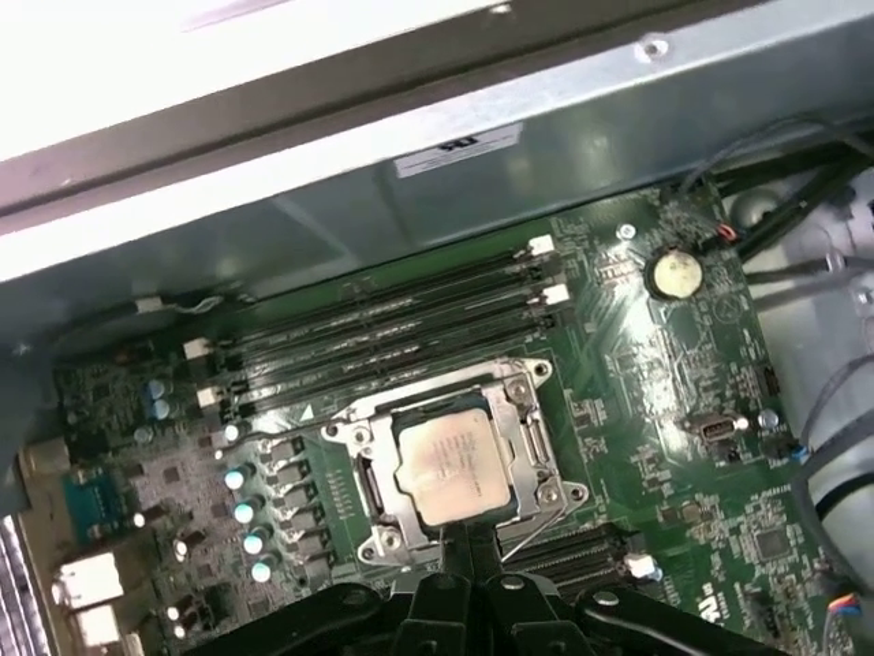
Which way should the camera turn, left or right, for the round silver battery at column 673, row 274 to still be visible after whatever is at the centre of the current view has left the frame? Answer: right
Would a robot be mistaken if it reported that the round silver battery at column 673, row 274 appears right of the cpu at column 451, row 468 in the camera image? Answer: no
